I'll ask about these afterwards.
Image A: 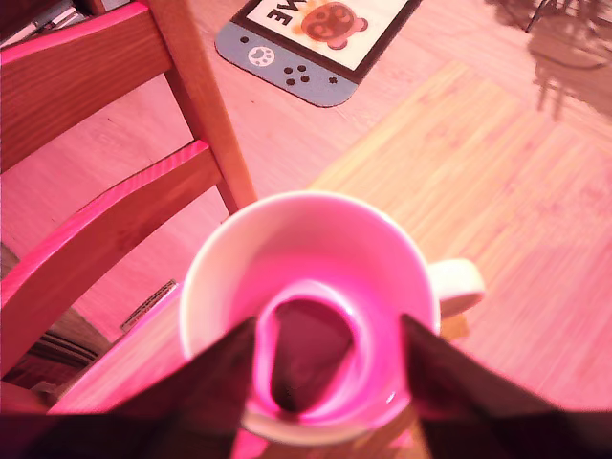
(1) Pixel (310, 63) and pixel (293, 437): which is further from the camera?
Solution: pixel (310, 63)
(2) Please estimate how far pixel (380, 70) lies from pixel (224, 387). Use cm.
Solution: 127.3 cm
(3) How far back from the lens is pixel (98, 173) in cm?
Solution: 110.4 cm
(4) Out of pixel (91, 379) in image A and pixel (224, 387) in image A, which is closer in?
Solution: pixel (224, 387) in image A
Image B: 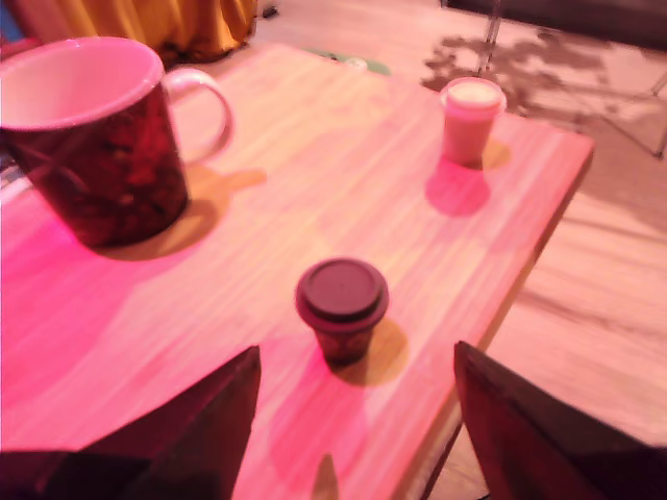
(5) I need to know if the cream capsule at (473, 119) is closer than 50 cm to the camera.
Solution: yes
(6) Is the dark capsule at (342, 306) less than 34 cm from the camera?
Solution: yes
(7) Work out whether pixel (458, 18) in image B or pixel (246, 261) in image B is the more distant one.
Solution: pixel (458, 18) in image B
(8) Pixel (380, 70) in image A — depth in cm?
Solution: 124.4 cm
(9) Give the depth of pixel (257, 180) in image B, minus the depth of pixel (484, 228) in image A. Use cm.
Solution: 5.0 cm
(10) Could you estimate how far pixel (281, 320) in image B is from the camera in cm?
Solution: 21.8 cm
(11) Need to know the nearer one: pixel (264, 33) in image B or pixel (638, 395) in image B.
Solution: pixel (638, 395) in image B
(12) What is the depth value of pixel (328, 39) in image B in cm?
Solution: 199.2 cm
